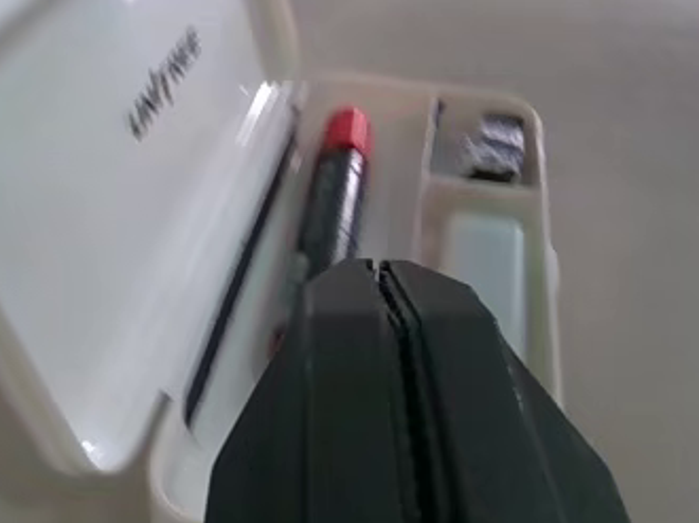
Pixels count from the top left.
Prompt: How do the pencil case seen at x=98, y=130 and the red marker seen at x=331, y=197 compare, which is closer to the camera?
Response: The pencil case

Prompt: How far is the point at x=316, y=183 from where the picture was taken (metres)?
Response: About 0.258m

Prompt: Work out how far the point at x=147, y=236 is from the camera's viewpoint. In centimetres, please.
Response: About 19.0cm

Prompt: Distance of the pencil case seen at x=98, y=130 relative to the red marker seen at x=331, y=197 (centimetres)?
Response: About 8.8cm

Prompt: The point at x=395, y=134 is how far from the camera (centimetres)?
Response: About 29.6cm

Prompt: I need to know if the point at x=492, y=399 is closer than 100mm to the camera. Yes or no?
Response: Yes

